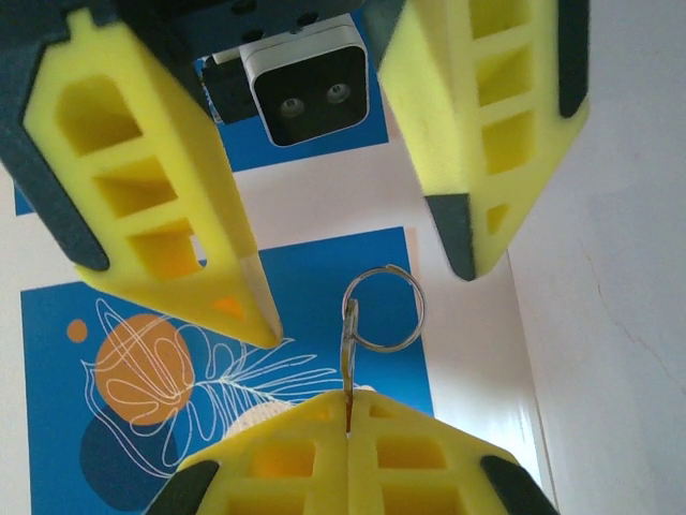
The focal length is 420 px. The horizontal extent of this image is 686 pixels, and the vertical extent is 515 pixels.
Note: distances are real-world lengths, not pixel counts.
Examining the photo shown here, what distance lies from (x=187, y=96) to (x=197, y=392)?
0.608 meters

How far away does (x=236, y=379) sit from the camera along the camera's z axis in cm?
60.6

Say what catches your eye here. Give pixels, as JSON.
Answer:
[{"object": "split ring", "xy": [422, 308]}]

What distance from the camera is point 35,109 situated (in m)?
0.058

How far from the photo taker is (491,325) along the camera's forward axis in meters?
0.559

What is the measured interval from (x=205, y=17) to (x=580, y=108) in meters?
0.081

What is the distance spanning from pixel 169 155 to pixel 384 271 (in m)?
0.529

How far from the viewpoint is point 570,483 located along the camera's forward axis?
0.440 meters

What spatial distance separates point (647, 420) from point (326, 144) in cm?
49.9

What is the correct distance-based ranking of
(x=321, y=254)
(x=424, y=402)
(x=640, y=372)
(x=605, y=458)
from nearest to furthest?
1. (x=640, y=372)
2. (x=605, y=458)
3. (x=424, y=402)
4. (x=321, y=254)

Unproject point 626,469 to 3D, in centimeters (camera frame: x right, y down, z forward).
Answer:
(21.2, 15.9, 31.2)

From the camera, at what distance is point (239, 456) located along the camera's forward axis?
6.6 cm

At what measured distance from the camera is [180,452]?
1.825 ft

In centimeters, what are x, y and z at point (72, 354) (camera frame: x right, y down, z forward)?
(-38.5, 13.8, 59.2)

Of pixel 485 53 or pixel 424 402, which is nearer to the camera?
pixel 485 53

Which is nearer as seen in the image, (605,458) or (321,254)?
(605,458)

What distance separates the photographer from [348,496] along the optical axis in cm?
6.0

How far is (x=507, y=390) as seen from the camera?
54.8 cm
